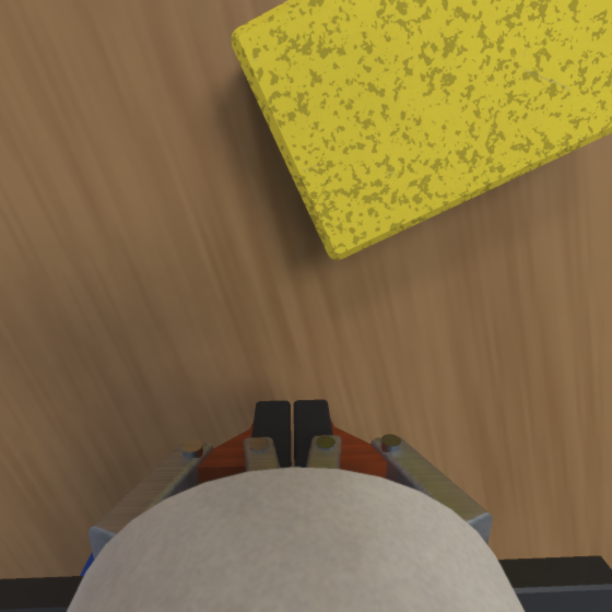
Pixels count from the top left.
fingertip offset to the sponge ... 3 cm to the right, then 9 cm up, then 1 cm forward
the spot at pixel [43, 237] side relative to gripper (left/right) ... left
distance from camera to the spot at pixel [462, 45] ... 9 cm
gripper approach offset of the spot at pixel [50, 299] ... 4 cm
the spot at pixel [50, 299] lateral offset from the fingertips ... 8 cm to the left
